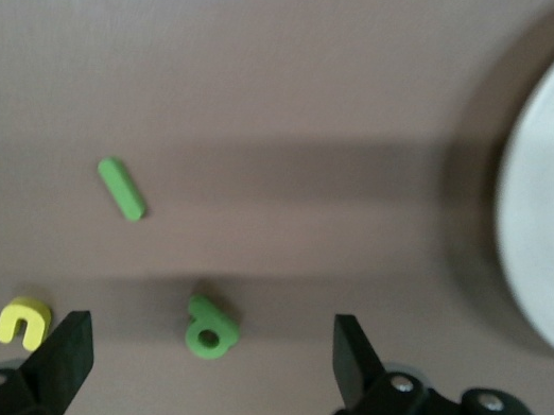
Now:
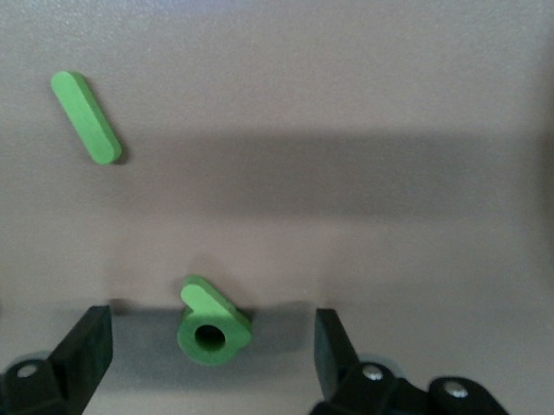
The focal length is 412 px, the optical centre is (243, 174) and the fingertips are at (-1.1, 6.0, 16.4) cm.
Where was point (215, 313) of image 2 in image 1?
[212, 320]
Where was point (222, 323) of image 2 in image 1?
[218, 327]
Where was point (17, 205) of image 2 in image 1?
[71, 247]
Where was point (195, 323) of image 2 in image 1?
[198, 328]
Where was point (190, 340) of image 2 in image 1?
[195, 340]
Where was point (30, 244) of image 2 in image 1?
[80, 274]
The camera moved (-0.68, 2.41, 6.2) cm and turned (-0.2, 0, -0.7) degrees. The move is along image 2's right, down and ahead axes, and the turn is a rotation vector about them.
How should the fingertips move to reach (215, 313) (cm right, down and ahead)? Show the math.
In image 1: (212, 320)
Lens distortion: small
Corrected for the turn = (212, 320) rotated by (0.2, 0, 0.7) degrees = (210, 318)
Disparity in x = 210 − 215 = -5 px, too small to triangulate
Depth by eye ≈ 15.0 cm
Right of the camera = (x − centre x) × depth / focal length = (215 − 243) × 15.0 / 412 = -1.0 cm
Down from the camera = (y − centre y) × depth / focal length = (313 − 174) × 15.0 / 412 = 5.1 cm
From the fingertips = (right, down, depth) − fingertips = (-1.0, 5.1, 15.0) − (-1.1, 6.0, 16.4) = (0.1, -0.9, -1.4) cm
Between the fingers? maybe
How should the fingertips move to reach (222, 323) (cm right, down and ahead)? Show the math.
In image 1: (218, 327)
Lens distortion: small
Corrected for the turn = (218, 327) rotated by (0.2, 0, 0.7) degrees = (216, 325)
Disparity in x = 216 − 222 = -6 px, too small to triangulate
Depth by eye ≈ 15.0 cm
Right of the camera = (x − centre x) × depth / focal length = (222 − 243) × 15.0 / 412 = -0.8 cm
Down from the camera = (y − centre y) × depth / focal length = (323 − 174) × 15.0 / 412 = 5.4 cm
From the fingertips = (right, down, depth) − fingertips = (-0.8, 5.4, 15.0) − (-1.1, 6.0, 16.4) = (0.3, -0.6, -1.4) cm
Between the fingers? yes
